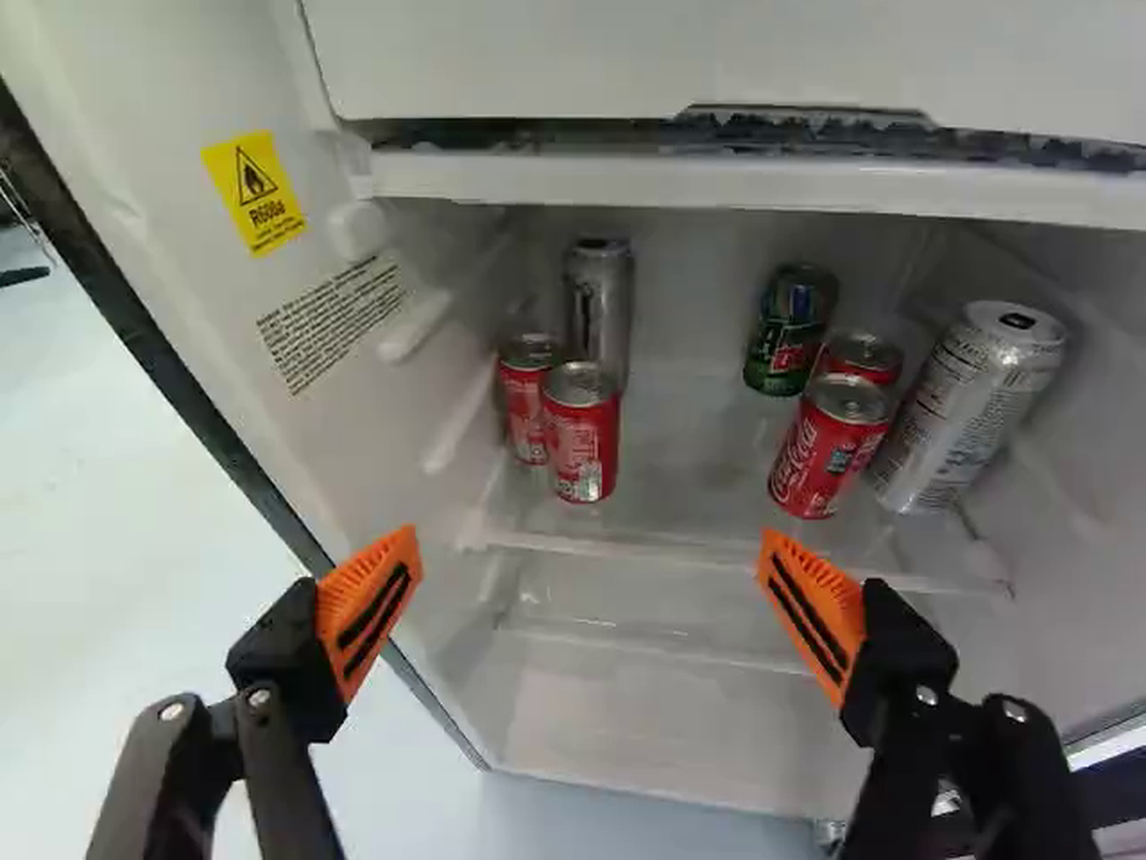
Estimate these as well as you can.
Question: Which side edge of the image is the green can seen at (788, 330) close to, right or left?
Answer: right

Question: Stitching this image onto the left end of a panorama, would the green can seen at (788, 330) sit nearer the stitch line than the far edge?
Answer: yes

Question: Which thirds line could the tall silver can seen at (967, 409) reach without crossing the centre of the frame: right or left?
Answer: right

